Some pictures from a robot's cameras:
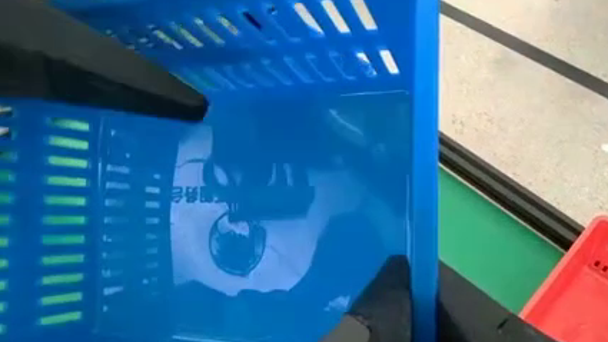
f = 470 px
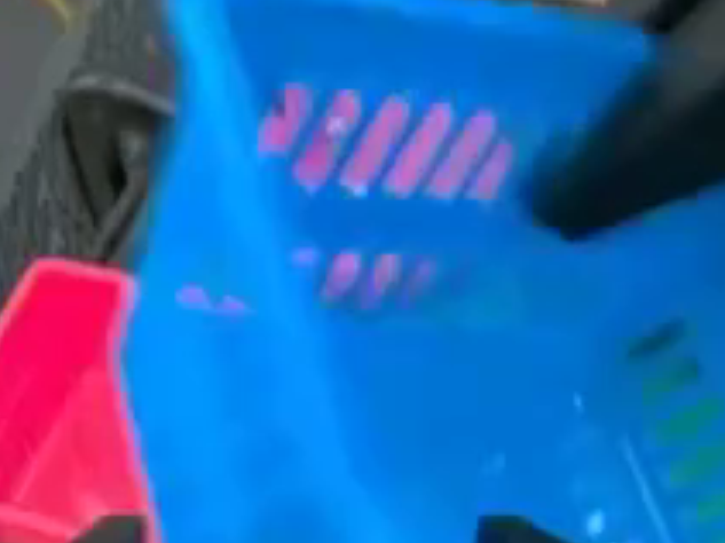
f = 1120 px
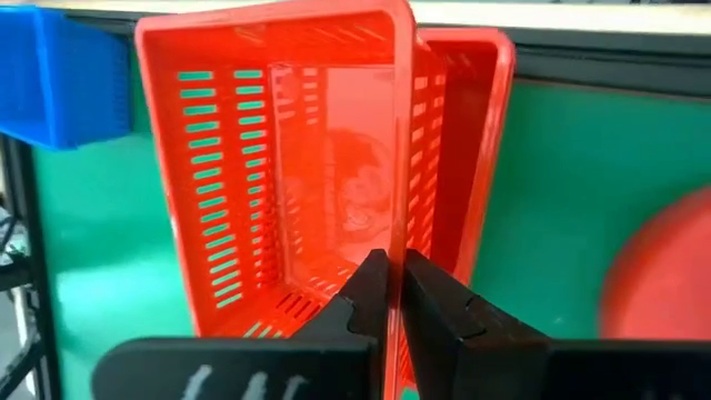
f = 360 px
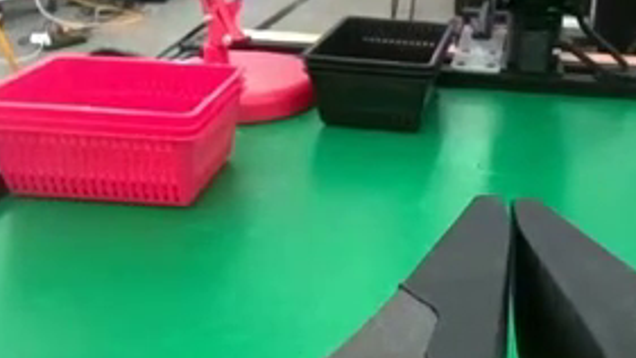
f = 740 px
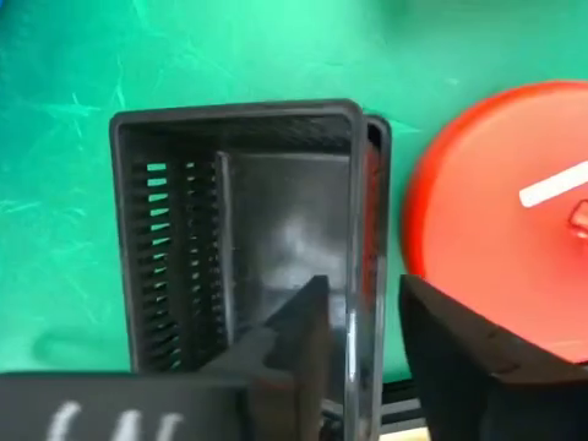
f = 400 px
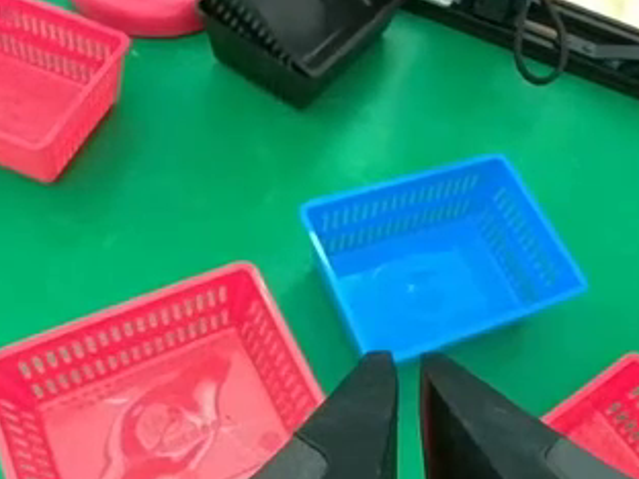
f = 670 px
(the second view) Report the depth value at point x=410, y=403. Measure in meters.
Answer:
0.18 m
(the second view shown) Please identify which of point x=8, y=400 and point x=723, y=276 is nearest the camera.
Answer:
point x=723, y=276
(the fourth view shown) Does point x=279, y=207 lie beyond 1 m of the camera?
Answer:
no
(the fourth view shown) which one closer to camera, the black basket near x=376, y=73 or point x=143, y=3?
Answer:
the black basket near x=376, y=73
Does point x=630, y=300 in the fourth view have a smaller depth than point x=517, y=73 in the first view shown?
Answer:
yes
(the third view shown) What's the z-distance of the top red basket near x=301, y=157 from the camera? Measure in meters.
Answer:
0.19 m
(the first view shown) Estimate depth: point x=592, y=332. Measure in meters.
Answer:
0.33 m
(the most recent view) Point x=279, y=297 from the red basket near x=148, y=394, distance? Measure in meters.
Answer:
0.10 m
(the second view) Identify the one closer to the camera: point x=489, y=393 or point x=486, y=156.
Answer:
point x=486, y=156
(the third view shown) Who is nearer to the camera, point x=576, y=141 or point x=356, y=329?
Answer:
point x=356, y=329
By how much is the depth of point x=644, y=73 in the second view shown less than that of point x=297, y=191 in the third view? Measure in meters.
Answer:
0.04 m
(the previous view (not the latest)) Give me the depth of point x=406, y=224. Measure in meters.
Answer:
0.21 m
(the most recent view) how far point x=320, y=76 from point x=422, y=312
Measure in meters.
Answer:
0.19 m
